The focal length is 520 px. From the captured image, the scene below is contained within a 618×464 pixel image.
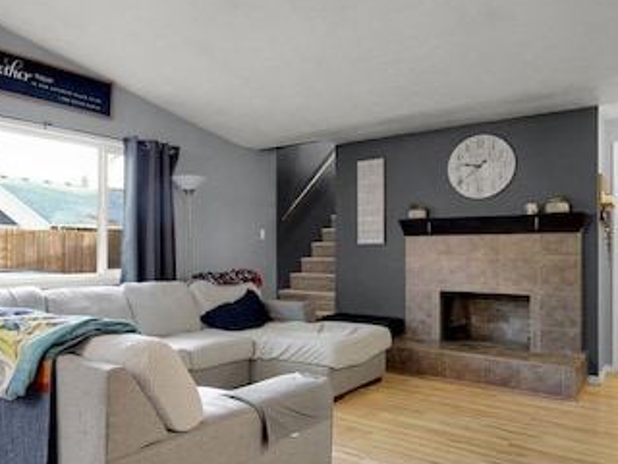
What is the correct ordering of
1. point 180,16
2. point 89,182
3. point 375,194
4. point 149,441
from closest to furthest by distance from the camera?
point 149,441 → point 180,16 → point 89,182 → point 375,194

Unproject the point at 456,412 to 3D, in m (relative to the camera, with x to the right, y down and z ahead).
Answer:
(0.97, 1.23, 3.59)

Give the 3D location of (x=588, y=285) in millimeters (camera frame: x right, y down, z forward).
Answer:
(2236, 456, 4539)

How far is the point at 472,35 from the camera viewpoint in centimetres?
338

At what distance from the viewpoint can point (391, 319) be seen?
501 cm

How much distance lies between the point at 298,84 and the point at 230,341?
79.1 inches

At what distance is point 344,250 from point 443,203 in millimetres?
1110

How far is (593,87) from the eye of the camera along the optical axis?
4028mm

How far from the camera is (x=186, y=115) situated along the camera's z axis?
479 cm

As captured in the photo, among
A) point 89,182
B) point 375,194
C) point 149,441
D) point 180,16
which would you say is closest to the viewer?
point 149,441

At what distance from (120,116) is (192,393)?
350 cm

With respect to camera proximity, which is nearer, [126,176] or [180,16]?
[180,16]

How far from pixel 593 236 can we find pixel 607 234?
433 millimetres

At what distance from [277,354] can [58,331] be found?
2520 mm

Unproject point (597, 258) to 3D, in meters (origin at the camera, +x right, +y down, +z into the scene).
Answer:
(2.28, 0.23, 4.49)

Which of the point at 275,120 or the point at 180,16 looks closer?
the point at 180,16

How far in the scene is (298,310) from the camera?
178 inches

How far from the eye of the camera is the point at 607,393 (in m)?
4.21

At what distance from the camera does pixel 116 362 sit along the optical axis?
1.26m

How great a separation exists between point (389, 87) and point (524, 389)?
99.8 inches

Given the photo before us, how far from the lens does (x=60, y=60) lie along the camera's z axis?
387cm

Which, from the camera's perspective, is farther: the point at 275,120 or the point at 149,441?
the point at 275,120

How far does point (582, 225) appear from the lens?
14.5ft
